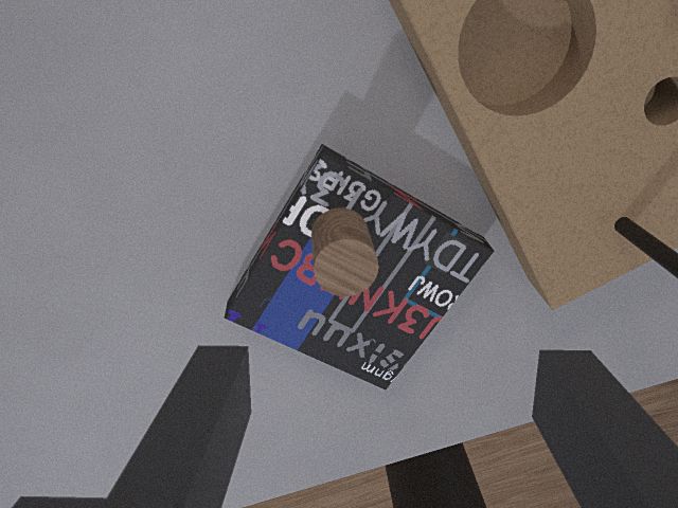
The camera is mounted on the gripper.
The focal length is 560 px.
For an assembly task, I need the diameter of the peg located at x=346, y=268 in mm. 19 mm
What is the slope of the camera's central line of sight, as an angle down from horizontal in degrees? 63 deg
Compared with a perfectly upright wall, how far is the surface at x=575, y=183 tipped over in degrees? 90 deg
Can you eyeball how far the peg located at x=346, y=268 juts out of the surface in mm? 24 mm
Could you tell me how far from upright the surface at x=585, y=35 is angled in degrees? 0 deg
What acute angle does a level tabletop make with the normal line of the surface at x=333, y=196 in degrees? 90 deg
